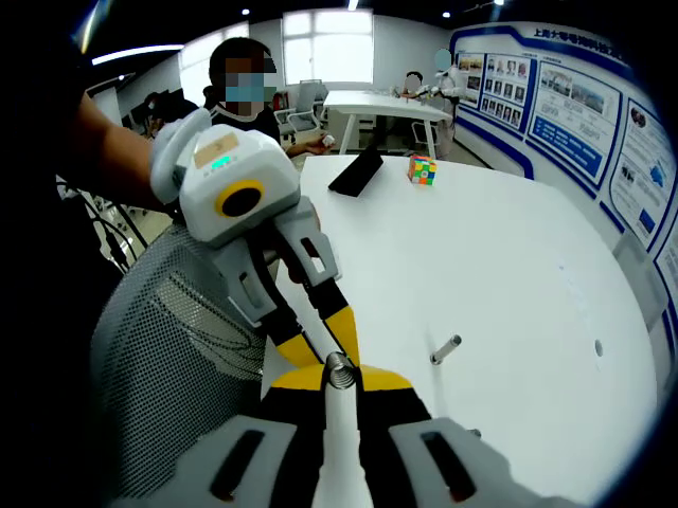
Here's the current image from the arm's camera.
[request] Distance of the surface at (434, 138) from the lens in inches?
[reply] 78.7 inches.
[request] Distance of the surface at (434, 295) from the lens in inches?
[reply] 11.4 inches.
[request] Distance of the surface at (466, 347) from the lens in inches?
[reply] 9.2 inches.
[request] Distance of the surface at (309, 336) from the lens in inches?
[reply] 9.9 inches.
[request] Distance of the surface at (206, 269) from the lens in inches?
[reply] 8.0 inches.
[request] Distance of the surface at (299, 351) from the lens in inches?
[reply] 5.6 inches.
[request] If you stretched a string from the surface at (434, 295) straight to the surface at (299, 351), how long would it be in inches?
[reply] 8.5 inches.
